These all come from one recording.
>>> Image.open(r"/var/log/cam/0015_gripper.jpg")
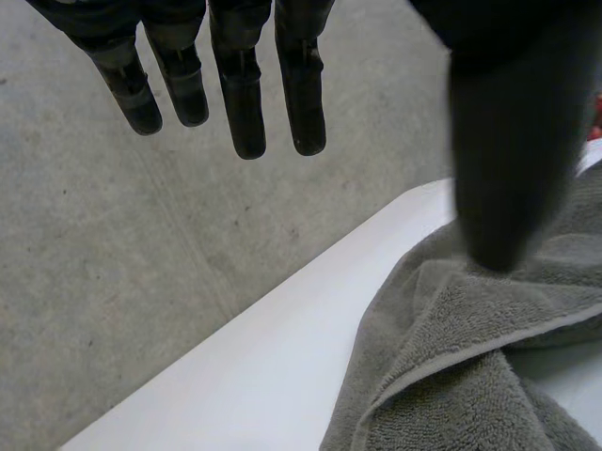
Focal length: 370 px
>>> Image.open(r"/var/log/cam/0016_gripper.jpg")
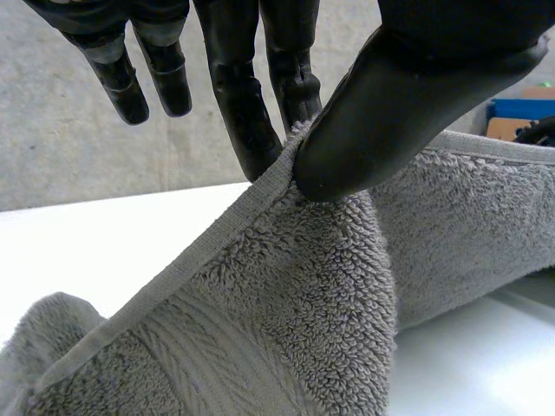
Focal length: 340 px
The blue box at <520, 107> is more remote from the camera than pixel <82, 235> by 74 cm.
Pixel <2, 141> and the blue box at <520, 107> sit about 148 cm from each other.
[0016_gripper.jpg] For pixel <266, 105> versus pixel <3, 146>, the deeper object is pixel <266, 105>.
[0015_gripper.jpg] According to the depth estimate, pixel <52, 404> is 50 cm from the camera.
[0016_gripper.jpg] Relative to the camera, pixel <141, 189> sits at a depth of 66 cm.
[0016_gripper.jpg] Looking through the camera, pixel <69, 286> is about 34 cm away.
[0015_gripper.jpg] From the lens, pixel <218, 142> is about 72 cm away.
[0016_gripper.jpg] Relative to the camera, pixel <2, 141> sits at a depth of 52 cm.
